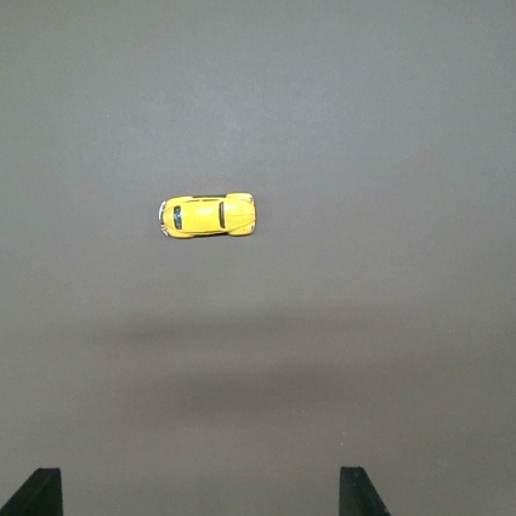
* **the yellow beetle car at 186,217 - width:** 4.4 cm
